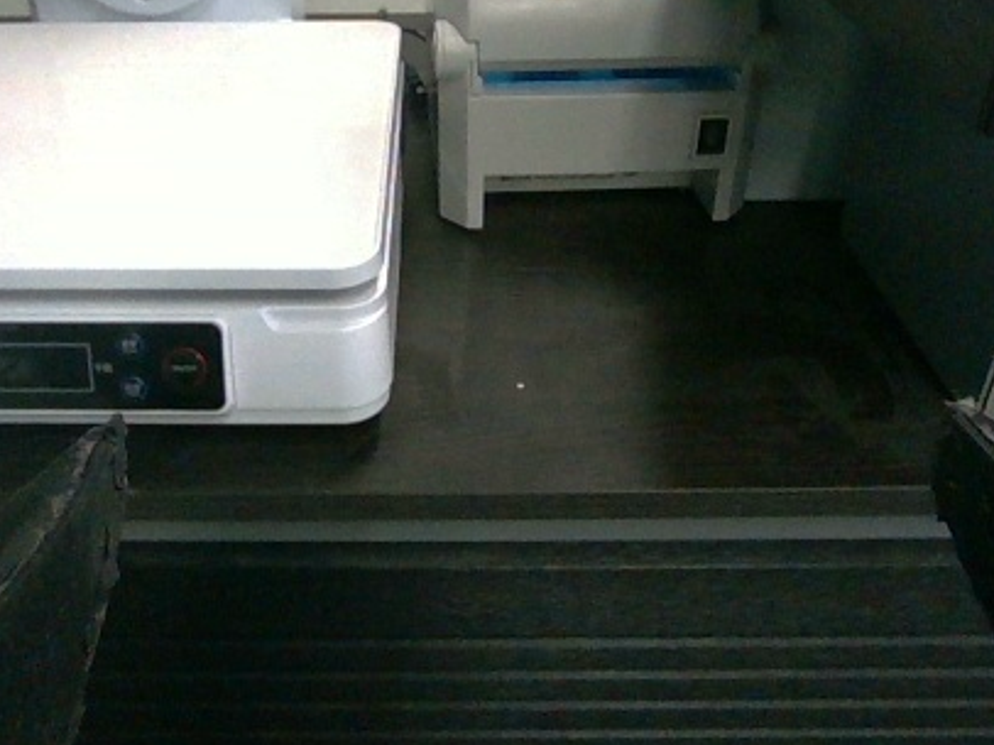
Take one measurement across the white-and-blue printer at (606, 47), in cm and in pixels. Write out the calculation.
Real span ≈ 16.4 cm
Edges: (433, 50), (754, 45)
Apparent span = √((754 - 433)² + (50 - 45)²) = 321 px
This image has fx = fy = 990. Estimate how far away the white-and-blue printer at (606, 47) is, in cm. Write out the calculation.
Depth = focal length × real span / apparent span = 990 × 16.4 / 321 = 50.6 cm
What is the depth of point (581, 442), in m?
0.412
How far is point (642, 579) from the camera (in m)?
0.411
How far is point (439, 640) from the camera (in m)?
0.423
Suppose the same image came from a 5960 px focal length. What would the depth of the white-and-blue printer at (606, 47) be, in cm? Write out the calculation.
Depth = focal length × real span / apparent span = 5960 × 16.4 / 321 = 304.5 cm
